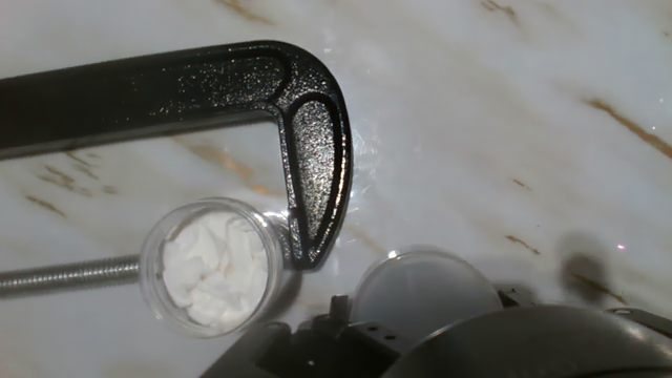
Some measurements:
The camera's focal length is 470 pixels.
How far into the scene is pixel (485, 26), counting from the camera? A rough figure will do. 296 mm
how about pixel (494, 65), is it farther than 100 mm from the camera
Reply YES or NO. YES
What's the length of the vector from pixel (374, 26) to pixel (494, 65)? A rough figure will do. 78 mm
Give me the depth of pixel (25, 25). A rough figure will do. 306 mm
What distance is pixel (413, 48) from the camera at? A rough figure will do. 297 mm
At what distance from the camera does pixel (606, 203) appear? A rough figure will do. 288 mm
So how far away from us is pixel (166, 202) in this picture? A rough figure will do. 296 mm
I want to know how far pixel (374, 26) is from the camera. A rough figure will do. 298 mm
